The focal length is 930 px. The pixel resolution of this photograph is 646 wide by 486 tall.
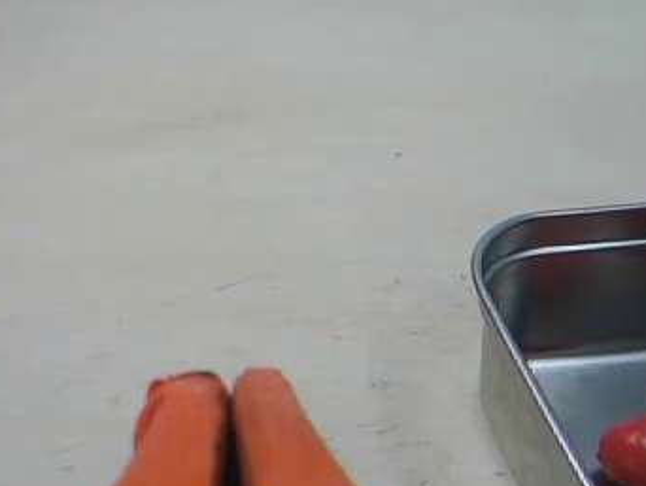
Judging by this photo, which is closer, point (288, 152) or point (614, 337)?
point (614, 337)

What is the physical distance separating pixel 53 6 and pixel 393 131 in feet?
0.845

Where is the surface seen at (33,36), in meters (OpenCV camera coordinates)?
(-0.180, -0.128, 0.560)

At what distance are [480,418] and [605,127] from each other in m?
0.227

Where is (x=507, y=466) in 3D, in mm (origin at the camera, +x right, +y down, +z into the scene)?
(62, 75, 332)

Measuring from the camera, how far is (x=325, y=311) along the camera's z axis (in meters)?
0.385

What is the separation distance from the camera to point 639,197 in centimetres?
46.6

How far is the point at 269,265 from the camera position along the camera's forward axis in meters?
0.404

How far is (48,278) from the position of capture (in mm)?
387

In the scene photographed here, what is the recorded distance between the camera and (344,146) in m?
0.483

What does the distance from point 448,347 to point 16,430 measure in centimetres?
16.7

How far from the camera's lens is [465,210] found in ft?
1.464

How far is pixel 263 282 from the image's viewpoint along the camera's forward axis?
0.395 m

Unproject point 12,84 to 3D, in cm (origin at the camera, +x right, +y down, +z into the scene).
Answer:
(-17.7, -9.1, 51.4)

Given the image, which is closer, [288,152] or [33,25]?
[288,152]

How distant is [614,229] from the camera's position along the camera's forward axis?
0.350 metres

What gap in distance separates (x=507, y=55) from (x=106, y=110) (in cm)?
24.4

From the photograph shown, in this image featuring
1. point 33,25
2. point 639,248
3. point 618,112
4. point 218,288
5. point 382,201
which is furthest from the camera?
point 33,25

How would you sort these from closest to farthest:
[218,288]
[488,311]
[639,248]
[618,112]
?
[488,311] → [639,248] → [218,288] → [618,112]

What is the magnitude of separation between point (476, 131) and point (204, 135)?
0.471ft

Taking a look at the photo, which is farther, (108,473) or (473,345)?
(473,345)

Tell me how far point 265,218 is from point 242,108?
0.327 ft

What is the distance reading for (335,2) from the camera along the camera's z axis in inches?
24.47
